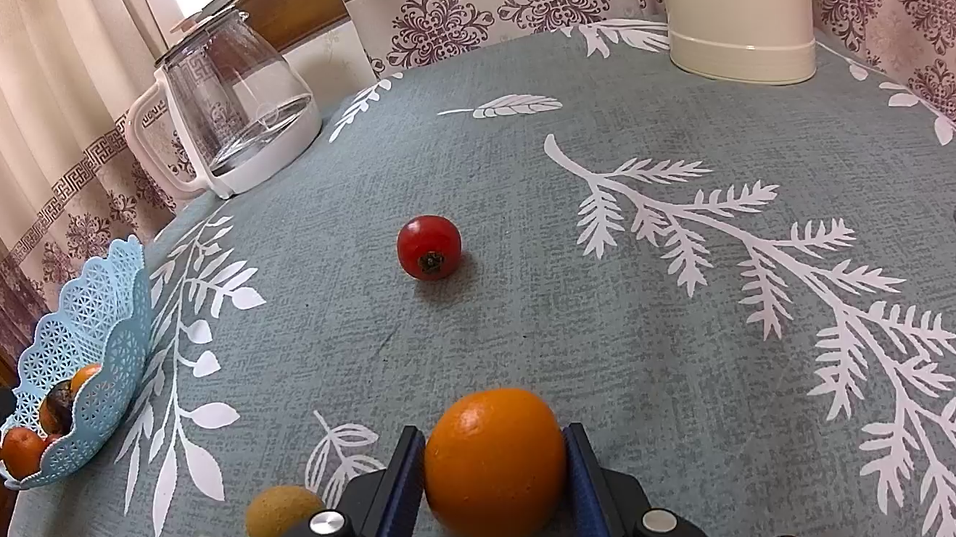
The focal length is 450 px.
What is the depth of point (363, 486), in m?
0.091
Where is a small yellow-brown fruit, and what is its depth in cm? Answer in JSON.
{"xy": [288, 504], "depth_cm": 12.1}
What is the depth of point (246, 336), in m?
0.221
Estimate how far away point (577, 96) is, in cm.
27.8
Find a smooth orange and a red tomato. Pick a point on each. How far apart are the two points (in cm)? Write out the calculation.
Smooth orange: at (494, 459), depth ≈ 10.0 cm
Red tomato: at (429, 239), depth ≈ 18.6 cm
Difference across the image ≈ 7.2 cm
Depth difference = 18.6 - 10.0 = 8.6 cm
Straight-line distance = √(difference across the image² + depth difference²) = √(7.2² + 8.6²) = 11.2 cm
